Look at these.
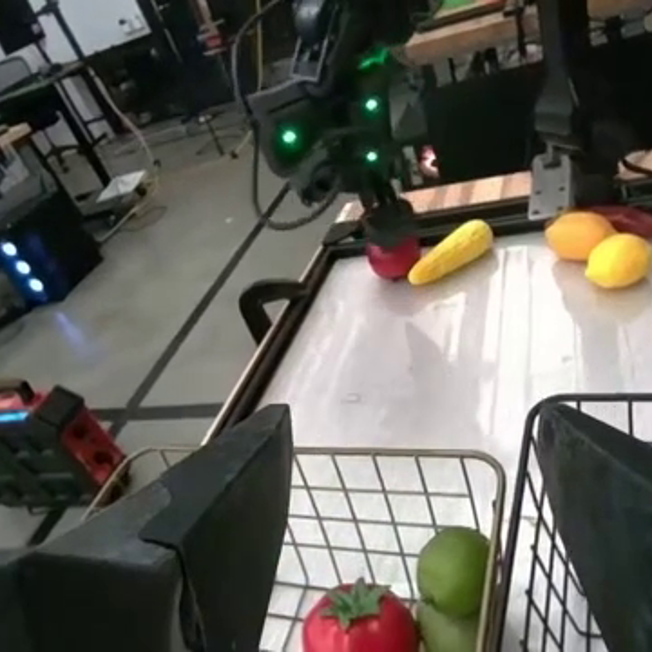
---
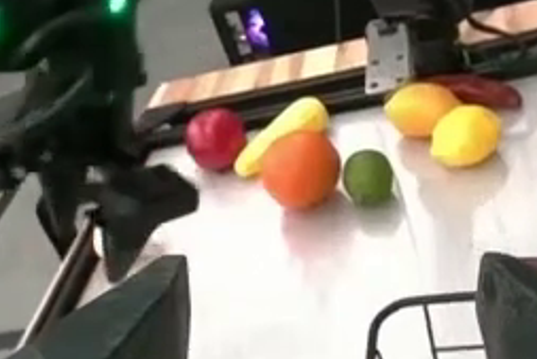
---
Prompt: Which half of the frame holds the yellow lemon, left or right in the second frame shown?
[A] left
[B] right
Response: B

